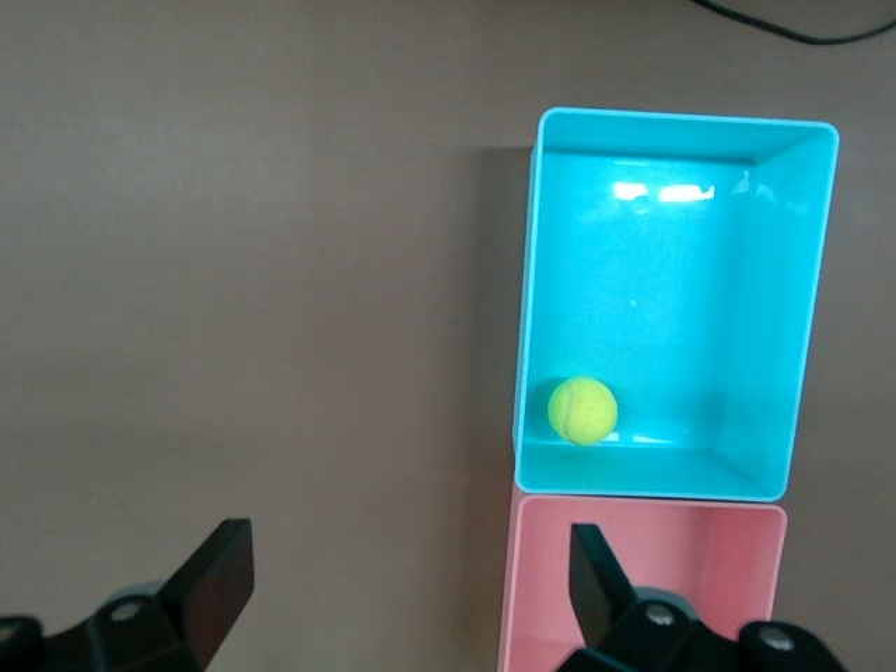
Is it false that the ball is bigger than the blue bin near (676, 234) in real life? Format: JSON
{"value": "yes"}
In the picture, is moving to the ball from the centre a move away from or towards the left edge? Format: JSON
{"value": "away from"}
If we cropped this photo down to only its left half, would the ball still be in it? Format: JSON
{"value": "no"}
